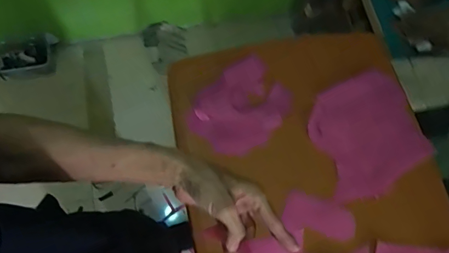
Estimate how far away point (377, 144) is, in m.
0.811
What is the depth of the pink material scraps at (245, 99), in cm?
82.4
